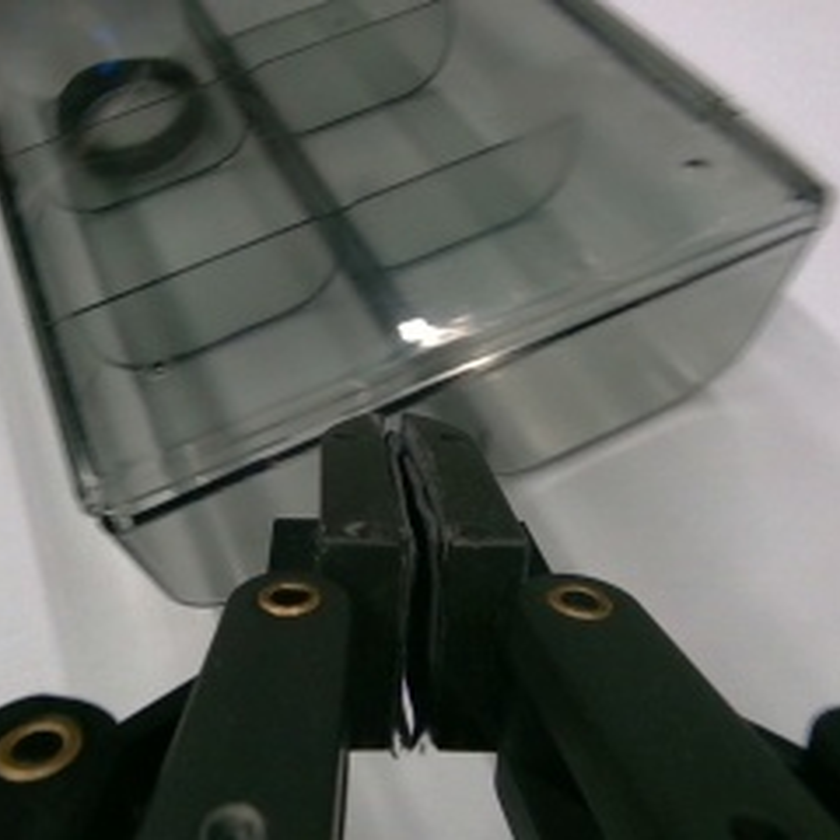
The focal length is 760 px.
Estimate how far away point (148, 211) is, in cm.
20.7
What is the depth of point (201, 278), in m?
0.19
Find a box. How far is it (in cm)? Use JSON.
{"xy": [362, 211], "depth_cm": 19.7}
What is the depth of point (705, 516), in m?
0.14
